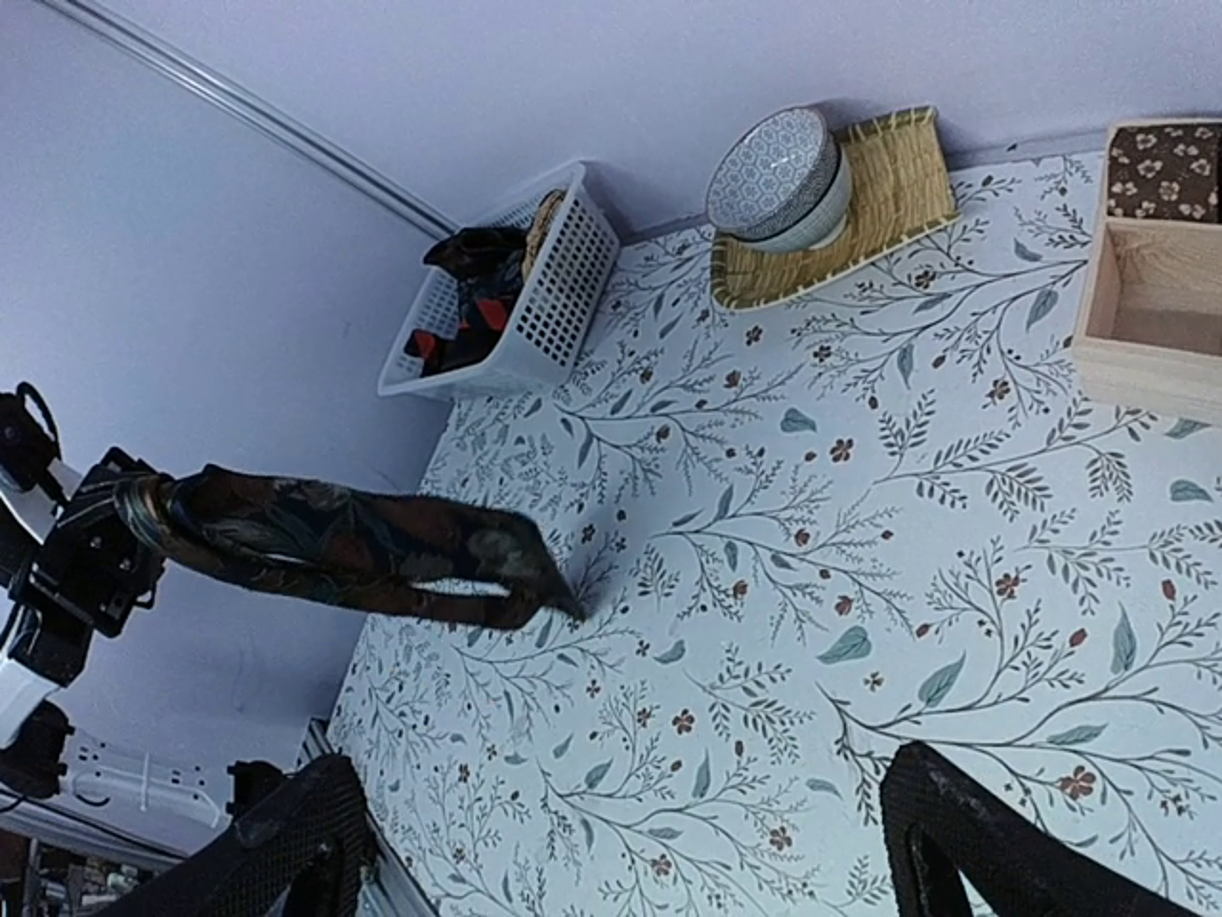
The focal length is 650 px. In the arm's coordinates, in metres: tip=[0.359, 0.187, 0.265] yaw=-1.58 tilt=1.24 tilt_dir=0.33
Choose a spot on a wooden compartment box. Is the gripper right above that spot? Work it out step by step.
Wooden compartment box: pixel (1159, 281)
Going straight down, the gripper lands at: (1005, 798)
Gap right in the picture ≈ 0.176 m
Gap up in the picture ≈ 0.204 m
Picture right, in the arm's axes = (cos(yaw), sin(yaw)) = (cos(-1.58), sin(-1.58)) = (-0.009, -1.000)
Picture up, in the arm's axes = (-sin(yaw), cos(yaw)) = (1.000, -0.009)
Move = gap right × picture right + gap up × picture up = 0.176 × (-0.009, -1.000) + 0.204 × (1.000, -0.009) = (0.202, -0.178) m
Goal = tip + move = (0.359, 0.187) + (0.202, -0.178) = (0.561, 0.009) m
Distance to move = √(0.202² + (-0.178)²) = 0.269 m
Lined up (within 0.02 m)? 0.269 ≥ 0.02, so no
